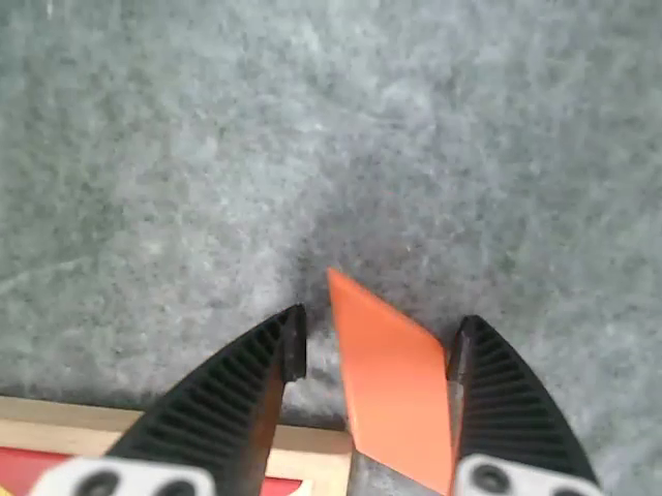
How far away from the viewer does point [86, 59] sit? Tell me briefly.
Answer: The camera is separated from point [86, 59] by 10.1 cm.
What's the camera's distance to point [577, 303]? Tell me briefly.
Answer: Point [577, 303] lies at roughly 11.6 cm from the camera.
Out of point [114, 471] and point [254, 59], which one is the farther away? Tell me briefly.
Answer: Of the pair point [114, 471] and point [254, 59], the one farther out is point [254, 59].
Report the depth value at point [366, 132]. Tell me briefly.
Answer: The camera is separated from point [366, 132] by 10.3 cm.
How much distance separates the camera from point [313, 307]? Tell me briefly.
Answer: The z-distance from the camera to point [313, 307] is 11.8 cm.
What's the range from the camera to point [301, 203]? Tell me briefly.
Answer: The depth of point [301, 203] is 10.9 cm.
